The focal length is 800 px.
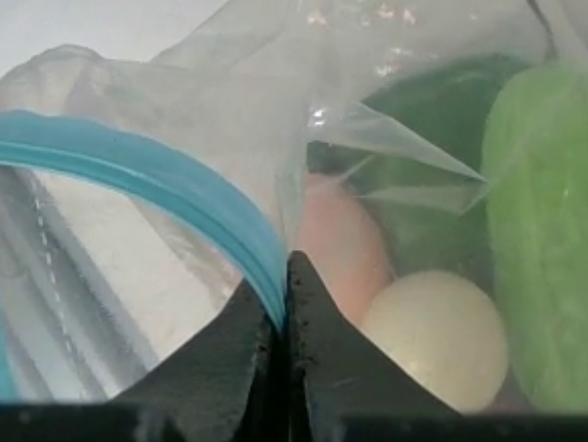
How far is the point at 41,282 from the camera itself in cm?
45.3

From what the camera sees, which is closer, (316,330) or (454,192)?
(316,330)

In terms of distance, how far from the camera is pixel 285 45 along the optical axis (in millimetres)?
376

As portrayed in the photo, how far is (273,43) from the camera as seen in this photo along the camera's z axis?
37.8 centimetres

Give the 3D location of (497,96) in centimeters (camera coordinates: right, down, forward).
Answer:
(8.5, -5.4, 32.9)

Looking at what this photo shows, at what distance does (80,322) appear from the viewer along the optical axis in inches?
17.42

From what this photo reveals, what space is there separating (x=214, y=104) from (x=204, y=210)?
0.273 metres

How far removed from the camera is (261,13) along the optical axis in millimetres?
374

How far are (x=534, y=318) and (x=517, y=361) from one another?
0.019 m

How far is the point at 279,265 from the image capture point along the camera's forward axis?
13.1cm

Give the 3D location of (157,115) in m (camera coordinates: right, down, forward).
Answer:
(-0.072, -0.058, 0.406)

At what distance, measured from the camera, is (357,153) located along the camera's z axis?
1.158 ft

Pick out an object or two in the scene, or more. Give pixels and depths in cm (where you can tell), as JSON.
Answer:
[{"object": "cream ball", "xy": [436, 335], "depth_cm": 31.2}, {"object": "food", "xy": [550, 218], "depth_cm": 30.2}, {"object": "zipper", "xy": [133, 166]}]

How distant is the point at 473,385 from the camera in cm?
30.9

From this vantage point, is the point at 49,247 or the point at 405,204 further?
the point at 49,247

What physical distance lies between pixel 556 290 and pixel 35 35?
0.995 feet

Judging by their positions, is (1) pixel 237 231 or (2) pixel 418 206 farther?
(2) pixel 418 206

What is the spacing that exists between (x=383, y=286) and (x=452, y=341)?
0.038 m
